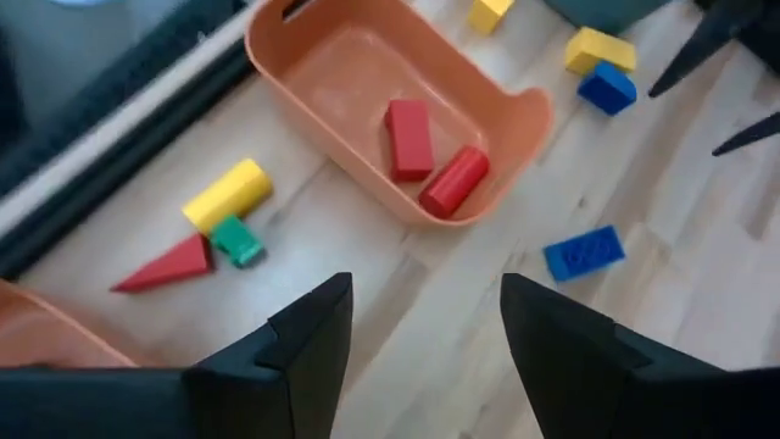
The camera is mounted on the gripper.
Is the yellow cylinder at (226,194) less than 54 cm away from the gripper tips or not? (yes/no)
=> Yes
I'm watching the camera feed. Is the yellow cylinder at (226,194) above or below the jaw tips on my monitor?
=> Above
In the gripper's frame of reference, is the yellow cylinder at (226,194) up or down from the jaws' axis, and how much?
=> 2.1 cm down
